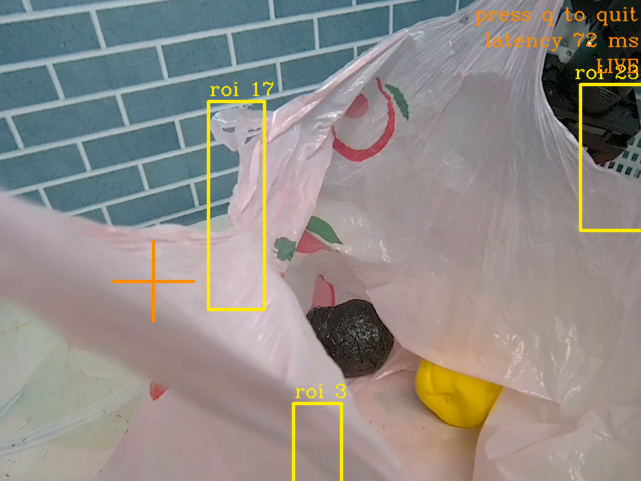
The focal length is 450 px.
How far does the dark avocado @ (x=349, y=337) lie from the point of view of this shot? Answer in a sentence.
I'd estimate 0.335 metres.
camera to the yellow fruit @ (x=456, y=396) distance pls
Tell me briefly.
Close to 0.303 metres.
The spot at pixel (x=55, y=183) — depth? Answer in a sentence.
That's 0.603 metres.
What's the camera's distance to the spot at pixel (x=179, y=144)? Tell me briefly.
Depth: 0.659 metres.
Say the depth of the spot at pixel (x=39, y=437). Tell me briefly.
Roughly 0.355 metres from the viewpoint.
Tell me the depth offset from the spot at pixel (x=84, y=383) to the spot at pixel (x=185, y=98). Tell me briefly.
0.237 metres more distance.
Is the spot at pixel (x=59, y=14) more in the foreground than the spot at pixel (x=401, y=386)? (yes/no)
No.
